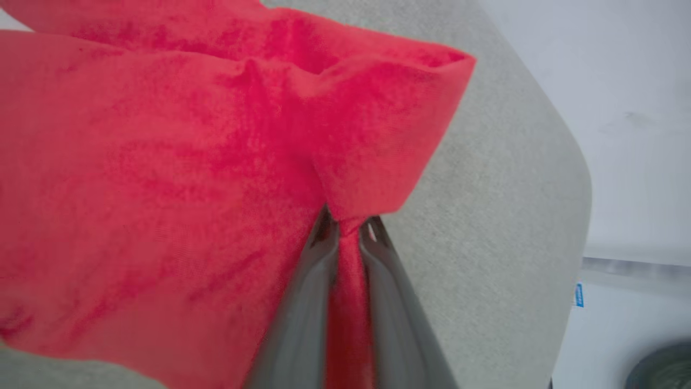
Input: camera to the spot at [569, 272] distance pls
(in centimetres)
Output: 30.7 centimetres
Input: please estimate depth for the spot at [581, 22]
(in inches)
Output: 14.9 inches
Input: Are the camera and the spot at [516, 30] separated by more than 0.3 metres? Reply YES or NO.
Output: YES
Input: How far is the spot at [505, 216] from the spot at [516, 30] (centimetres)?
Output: 37.0 centimetres
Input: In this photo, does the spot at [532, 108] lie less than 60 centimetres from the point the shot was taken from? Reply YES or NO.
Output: YES
